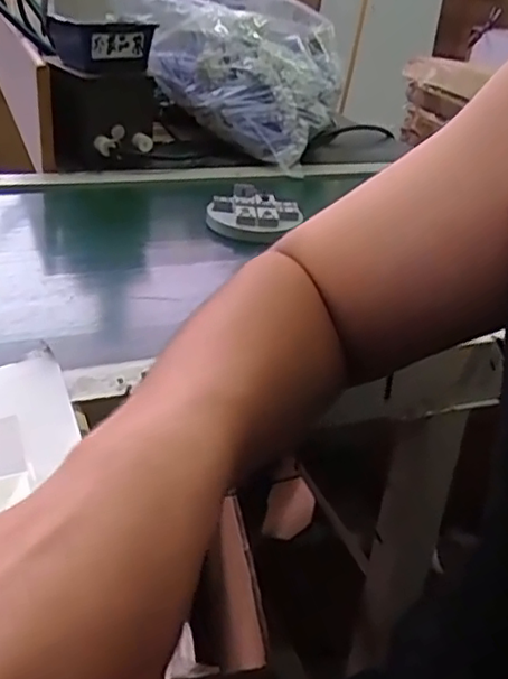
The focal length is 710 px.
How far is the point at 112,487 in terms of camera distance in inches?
8.48

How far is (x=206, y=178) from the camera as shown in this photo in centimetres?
91.5

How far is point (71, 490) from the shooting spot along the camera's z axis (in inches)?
8.67

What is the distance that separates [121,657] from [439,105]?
4.487 ft

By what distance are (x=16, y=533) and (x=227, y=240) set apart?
0.57m

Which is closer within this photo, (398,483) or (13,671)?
(13,671)

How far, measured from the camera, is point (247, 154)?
0.99m

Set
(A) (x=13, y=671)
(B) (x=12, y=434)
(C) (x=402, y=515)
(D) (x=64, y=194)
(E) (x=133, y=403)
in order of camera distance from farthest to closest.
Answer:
(D) (x=64, y=194) → (C) (x=402, y=515) → (B) (x=12, y=434) → (E) (x=133, y=403) → (A) (x=13, y=671)

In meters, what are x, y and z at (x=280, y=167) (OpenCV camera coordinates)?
(0.036, -0.234, 0.951)

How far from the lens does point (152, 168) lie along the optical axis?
0.89 metres

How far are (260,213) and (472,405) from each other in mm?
300

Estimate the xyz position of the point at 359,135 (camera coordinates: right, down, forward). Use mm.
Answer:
(179, -345, 1176)

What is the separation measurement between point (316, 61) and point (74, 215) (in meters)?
0.45

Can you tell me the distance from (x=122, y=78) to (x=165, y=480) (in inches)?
31.71

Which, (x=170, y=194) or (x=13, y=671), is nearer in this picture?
(x=13, y=671)

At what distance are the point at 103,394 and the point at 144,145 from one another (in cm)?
54.1

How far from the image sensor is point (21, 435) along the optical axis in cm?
41.1

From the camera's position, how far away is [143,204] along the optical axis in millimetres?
873

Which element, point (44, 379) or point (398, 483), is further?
point (398, 483)

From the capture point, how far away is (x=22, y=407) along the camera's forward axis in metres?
0.43

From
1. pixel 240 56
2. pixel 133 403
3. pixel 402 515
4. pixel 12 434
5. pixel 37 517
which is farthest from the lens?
pixel 240 56

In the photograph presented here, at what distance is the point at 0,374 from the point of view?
1.507ft

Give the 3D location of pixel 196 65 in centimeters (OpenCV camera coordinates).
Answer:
(-8.1, -38.6, 97.1)
